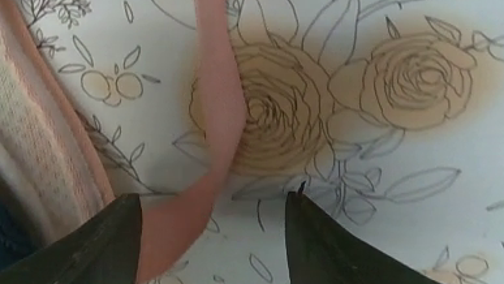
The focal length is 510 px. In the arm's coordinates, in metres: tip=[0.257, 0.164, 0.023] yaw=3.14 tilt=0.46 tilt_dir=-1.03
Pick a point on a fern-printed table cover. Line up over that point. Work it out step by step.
Fern-printed table cover: pixel (429, 3)
Going straight down, the gripper lands at: (218, 191)
Offset right in the picture ≈ 0.050 m
Offset up in the picture ≈ 0.059 m
Picture right, in the arm's axes = (cos(yaw), sin(yaw)) = (cos(3.14), sin(3.14)) = (-1.000, 0.002)
Picture up, in the arm's axes = (-sin(yaw), cos(yaw)) = (-0.002, -1.000)
Move = offset right * picture right + offset up * picture up = 0.050 * (-1.000, 0.002) + 0.059 * (-0.002, -1.000) = (-0.050, -0.059) m
Target = tip + move = (0.257, 0.164) + (-0.050, -0.059) = (0.207, 0.105) m
Length of the move = sqrt((-0.050)^2 + (-0.059)^2) = 0.077 m
Lined up already (within 0.02 m)? 0.077 >= 0.02, so no
